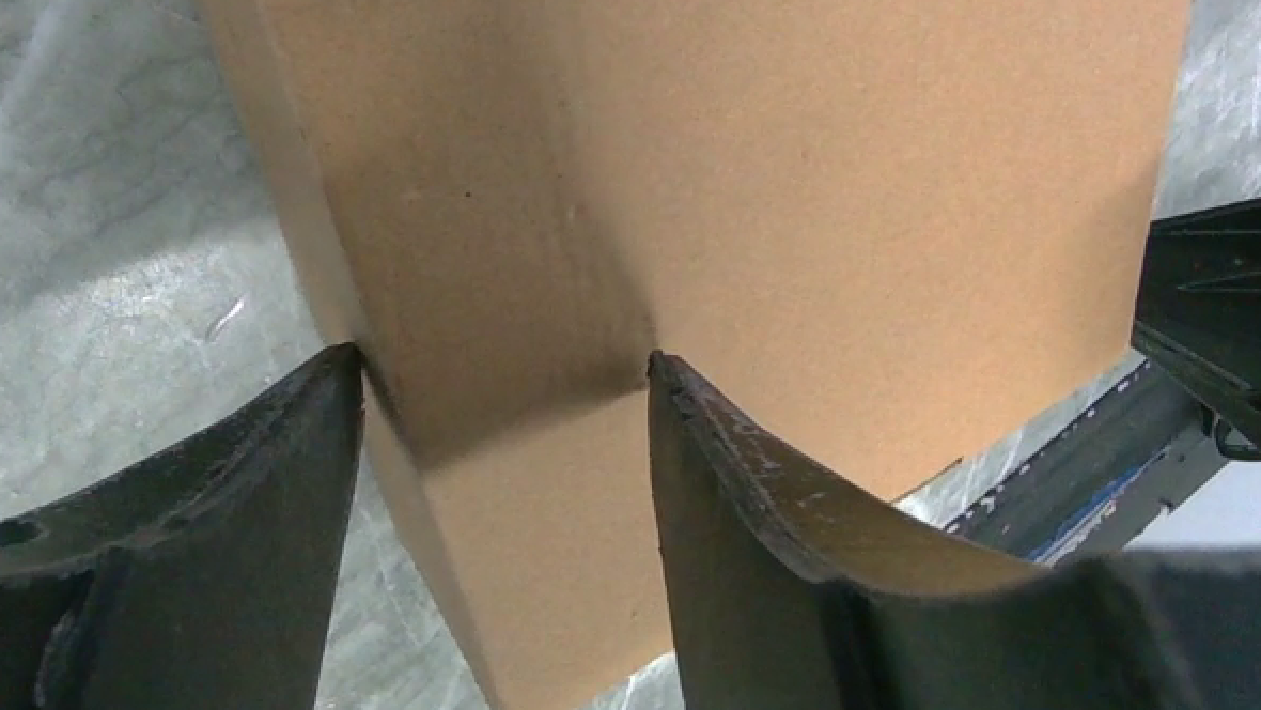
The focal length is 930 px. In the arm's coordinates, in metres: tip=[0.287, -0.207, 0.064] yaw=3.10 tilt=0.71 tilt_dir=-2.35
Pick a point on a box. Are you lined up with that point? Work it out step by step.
Box: pixel (699, 20)
Going straight down, the gripper lands at: (504, 368)
Offset right in the picture ≈ 0.025 m
Offset up in the picture ≈ 0.054 m
Picture right, in the arm's axes = (cos(yaw), sin(yaw)) = (cos(3.10), sin(3.10)) = (-0.999, 0.042)
Picture up, in the arm's axes = (-sin(yaw), cos(yaw)) = (-0.042, -0.999)
Move = offset right * picture right + offset up * picture up = 0.025 * (-0.999, 0.042) + 0.054 * (-0.042, -0.999) = (-0.027, -0.053) m
Target = tip + move = (0.287, -0.207) + (-0.027, -0.053) = (0.260, -0.260) m
Length of the move = sqrt((-0.027)^2 + (-0.053)^2) = 0.059 m
Lined up (within 0.02 m)? 0.059 >= 0.02, so no
